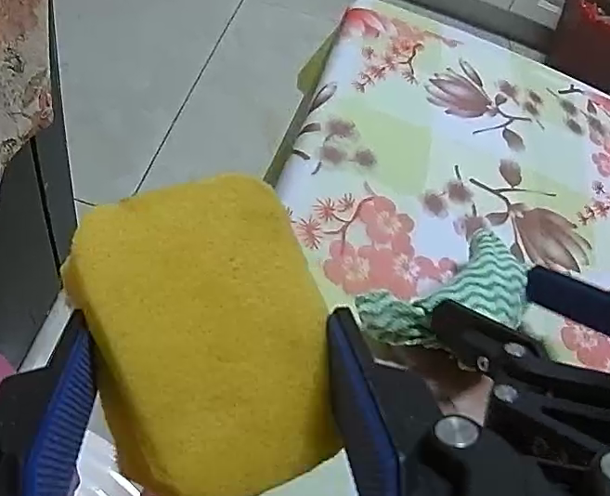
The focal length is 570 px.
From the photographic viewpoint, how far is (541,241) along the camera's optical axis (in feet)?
0.99

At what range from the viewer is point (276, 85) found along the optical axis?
1241 mm

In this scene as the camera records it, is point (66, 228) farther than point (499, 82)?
Yes

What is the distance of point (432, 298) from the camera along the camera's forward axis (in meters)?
0.23

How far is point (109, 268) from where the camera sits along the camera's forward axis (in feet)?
0.35

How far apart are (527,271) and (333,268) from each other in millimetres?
92

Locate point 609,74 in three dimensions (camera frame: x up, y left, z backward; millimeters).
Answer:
(442, -860, -1374)

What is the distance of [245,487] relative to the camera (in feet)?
0.35

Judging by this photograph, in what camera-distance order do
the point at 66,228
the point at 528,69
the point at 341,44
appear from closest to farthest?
1. the point at 341,44
2. the point at 528,69
3. the point at 66,228

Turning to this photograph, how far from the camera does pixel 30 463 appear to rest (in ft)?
0.23

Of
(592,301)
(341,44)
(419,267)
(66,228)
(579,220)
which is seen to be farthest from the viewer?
(66,228)

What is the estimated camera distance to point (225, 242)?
0.12 meters

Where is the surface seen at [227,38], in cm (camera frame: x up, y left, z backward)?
(50.3, 18.0, -130.6)

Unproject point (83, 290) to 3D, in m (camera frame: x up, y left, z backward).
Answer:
(-0.009, 0.043, -0.105)

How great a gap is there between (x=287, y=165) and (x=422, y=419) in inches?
8.55

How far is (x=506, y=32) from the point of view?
5.195 ft

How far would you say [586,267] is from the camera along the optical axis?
300 mm

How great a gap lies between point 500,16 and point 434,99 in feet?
4.68

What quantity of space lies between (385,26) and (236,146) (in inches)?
29.88

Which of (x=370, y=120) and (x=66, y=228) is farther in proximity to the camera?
(x=66, y=228)

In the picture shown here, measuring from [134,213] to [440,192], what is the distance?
22.0 cm

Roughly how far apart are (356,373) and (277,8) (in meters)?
1.47

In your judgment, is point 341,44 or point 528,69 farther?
point 528,69
